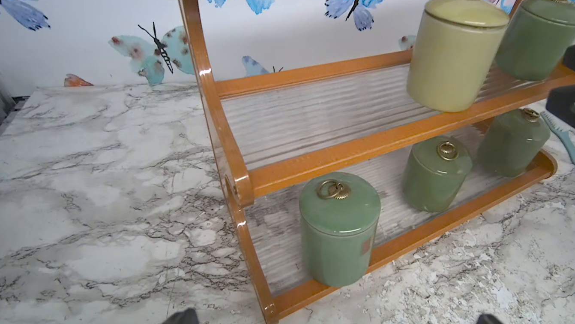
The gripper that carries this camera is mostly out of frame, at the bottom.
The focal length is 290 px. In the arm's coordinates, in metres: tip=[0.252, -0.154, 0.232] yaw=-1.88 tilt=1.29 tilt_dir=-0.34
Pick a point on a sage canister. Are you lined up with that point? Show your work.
Sage canister: pixel (339, 199)
Spot straight below the gripper: below the picture
Offset right in the picture ≈ 0.020 m
Offset up in the picture ≈ 0.138 m
Picture right, in the arm's axes = (cos(yaw), sin(yaw)) = (cos(-1.88), sin(-1.88)) = (-0.304, -0.953)
Picture up, in the arm's axes = (-sin(yaw), cos(yaw)) = (0.953, -0.304)
Move = offset right * picture right + offset up * picture up = 0.020 * (-0.304, -0.953) + 0.138 * (0.953, -0.304) = (0.125, -0.061) m
New position = tip + move = (0.252, -0.154) + (0.125, -0.061) = (0.377, -0.215) m
Distance to move = sqrt(0.125^2 + (-0.061)^2) = 0.139 m
Lined up (within 0.02 m)? 0.139 >= 0.02, so no
